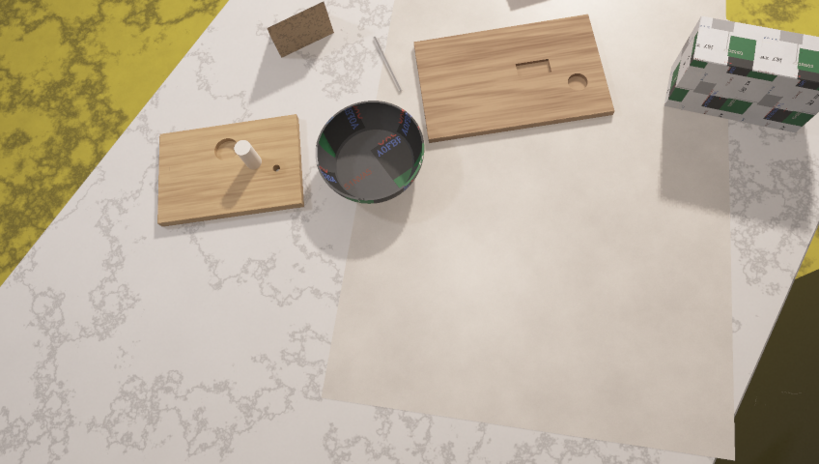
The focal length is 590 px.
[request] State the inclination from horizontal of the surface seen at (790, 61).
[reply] 0°
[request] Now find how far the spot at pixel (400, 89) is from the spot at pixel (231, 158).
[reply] 19.5 cm
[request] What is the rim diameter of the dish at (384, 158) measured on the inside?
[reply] 10.4 cm
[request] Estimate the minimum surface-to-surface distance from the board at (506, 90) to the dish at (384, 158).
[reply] 1.4 cm
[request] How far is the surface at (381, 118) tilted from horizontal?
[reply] 66°
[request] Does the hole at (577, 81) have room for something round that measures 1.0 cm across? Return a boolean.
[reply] true
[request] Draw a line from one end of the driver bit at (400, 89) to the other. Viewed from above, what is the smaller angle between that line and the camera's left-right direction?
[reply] 67°
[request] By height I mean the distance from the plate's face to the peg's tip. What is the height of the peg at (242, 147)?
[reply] 3.4 cm
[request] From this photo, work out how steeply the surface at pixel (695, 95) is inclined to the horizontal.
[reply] 90°
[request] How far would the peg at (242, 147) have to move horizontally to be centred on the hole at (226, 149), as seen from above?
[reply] 3.5 cm
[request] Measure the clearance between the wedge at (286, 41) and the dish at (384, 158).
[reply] 11.7 cm
